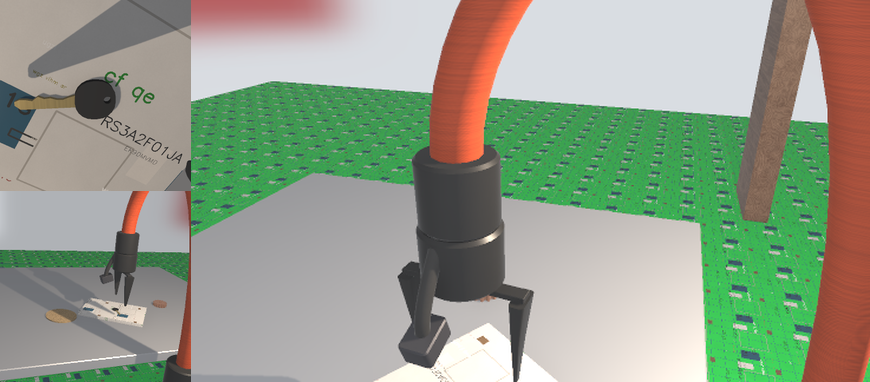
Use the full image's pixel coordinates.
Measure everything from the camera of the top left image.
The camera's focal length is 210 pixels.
if the hand moves 9.4 cm straight ahead, does it still fall short of the key
Return a boolean.

false

Do I correct left or right to get aligned with the key?

right

